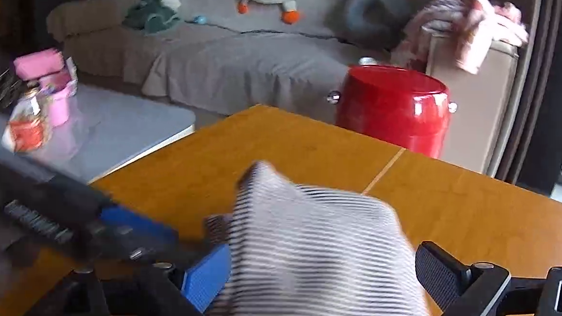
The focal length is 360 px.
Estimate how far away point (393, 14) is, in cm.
140.5
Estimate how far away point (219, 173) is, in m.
0.416
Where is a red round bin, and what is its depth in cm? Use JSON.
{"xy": [406, 108], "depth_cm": 69.4}
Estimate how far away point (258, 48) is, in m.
1.334
